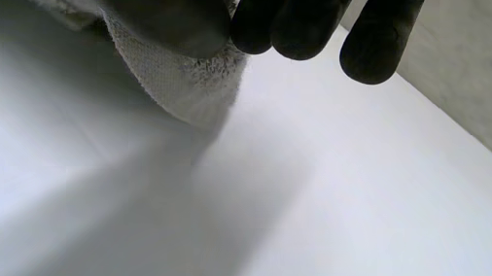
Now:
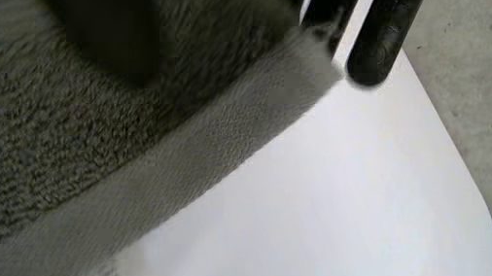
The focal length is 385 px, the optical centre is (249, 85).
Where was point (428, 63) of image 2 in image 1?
[458, 108]
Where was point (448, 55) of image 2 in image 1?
[471, 98]
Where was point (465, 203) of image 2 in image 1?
out of view
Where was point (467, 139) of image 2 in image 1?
out of view
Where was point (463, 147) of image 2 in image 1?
out of view
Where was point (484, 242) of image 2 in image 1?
out of view
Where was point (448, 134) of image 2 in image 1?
out of view
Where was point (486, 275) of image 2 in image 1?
out of view
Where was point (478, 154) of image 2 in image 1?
out of view
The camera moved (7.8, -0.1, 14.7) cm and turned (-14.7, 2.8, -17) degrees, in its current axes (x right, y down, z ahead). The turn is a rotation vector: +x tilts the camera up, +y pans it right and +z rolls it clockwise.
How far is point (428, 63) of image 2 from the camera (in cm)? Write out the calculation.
Match in image 1: (458, 108)
Lens distortion: small
Without the rotation = (458, 108) rotated by (14.7, -2.8, 17) degrees = (433, 67)
Shift in x = 433 - 428 = 5 px, too small to triangulate
Estimated depth ~ 48.6 cm
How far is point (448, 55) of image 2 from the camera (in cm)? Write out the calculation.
Match in image 1: (471, 98)
Lens distortion: small
Without the rotation = (471, 98) rotated by (14.7, -2.8, 17) degrees = (449, 61)
Shift in y = 61 - 55 = 6 px, too small to triangulate
Estimated depth ~ 47.1 cm
